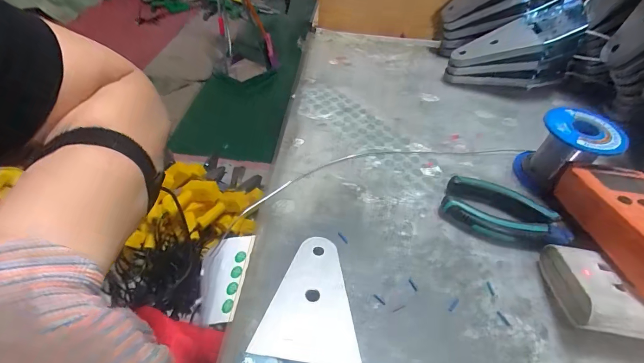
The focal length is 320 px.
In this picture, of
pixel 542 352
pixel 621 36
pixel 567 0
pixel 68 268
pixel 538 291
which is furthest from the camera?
pixel 567 0

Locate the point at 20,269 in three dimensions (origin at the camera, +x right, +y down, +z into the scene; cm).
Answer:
(-12.5, 3.6, 13.1)

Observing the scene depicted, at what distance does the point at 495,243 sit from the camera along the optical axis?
27.3cm

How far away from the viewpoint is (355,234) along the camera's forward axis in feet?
0.891

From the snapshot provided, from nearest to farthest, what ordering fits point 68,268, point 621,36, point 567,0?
point 68,268 → point 621,36 → point 567,0

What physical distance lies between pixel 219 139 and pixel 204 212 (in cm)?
85.7

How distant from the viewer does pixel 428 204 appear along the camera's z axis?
30.0cm

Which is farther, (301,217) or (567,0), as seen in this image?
(567,0)

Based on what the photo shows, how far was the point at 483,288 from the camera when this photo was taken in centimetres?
24.8

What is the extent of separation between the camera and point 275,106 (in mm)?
1551

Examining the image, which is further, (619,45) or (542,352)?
(619,45)

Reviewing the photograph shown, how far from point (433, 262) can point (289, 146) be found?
18.1 cm

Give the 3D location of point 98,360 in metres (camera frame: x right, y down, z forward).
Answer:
(-0.083, 0.066, 0.119)

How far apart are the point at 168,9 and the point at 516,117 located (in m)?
2.652

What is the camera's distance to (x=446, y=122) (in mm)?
382

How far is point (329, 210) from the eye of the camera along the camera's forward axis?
0.946 feet

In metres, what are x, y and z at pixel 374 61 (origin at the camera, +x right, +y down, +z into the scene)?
(0.078, -0.177, 0.475)

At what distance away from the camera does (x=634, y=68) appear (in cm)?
33.8

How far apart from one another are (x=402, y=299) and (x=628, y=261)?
0.150m

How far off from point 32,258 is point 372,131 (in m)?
0.305

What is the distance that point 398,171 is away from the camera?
327 mm

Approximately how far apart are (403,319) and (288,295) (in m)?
0.083

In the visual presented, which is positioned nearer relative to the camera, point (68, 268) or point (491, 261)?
point (68, 268)
